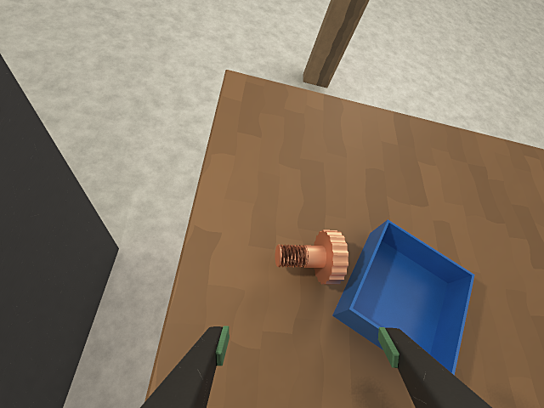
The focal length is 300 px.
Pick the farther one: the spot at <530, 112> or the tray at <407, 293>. The spot at <530, 112> sits farther back.
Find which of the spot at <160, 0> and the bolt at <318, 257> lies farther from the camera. The spot at <160, 0> is deeper.
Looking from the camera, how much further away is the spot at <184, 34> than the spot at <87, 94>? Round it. It's 0.3 m farther away.
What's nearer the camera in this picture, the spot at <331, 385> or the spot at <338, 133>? The spot at <331, 385> is closer to the camera.
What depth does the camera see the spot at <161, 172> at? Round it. The depth is 1.3 m.
